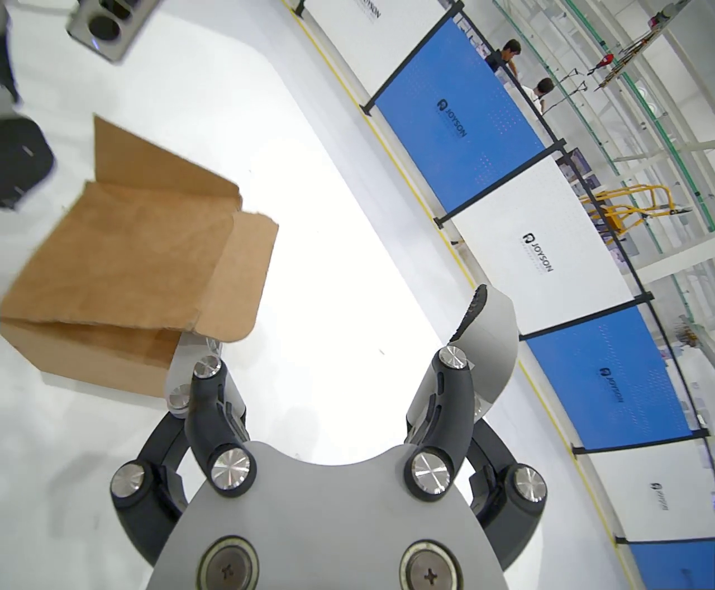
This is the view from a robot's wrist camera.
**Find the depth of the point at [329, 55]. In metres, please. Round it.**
Roughly 2.5 meters.

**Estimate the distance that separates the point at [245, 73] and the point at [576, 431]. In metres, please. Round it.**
Roughly 3.7 meters.

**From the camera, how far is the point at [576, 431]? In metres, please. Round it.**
Roughly 2.6 meters.

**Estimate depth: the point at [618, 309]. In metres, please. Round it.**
Roughly 2.1 meters.

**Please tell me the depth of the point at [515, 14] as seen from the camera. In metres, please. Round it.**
Roughly 3.5 meters.

